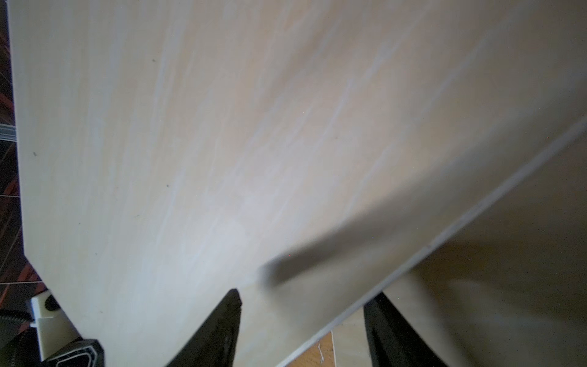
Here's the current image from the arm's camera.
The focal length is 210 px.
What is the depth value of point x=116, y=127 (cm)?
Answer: around 13.9 cm
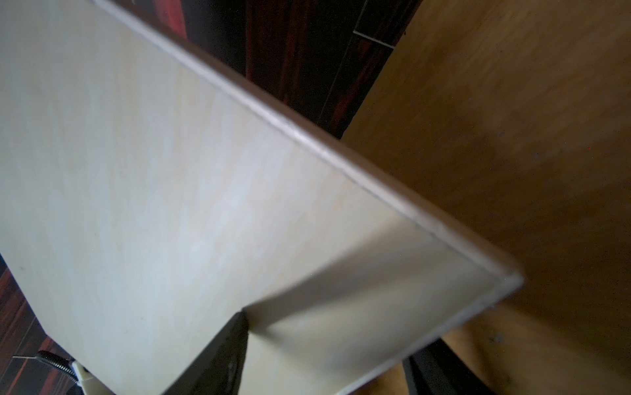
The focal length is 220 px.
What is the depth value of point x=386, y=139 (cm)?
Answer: around 19.4 cm
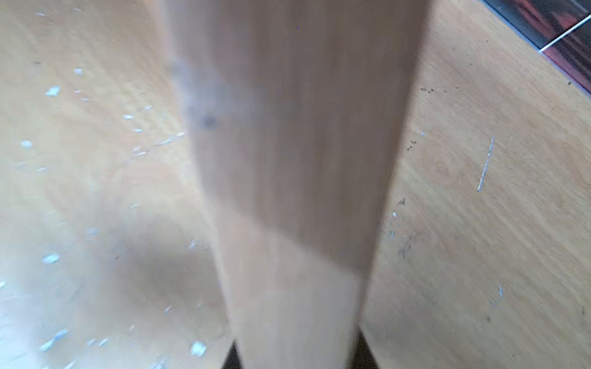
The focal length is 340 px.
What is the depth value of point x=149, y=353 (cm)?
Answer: around 20.8 cm
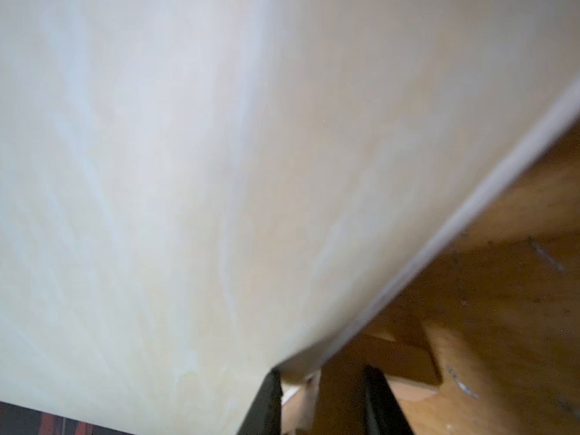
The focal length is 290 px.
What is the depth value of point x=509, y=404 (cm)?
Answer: around 7.8 cm
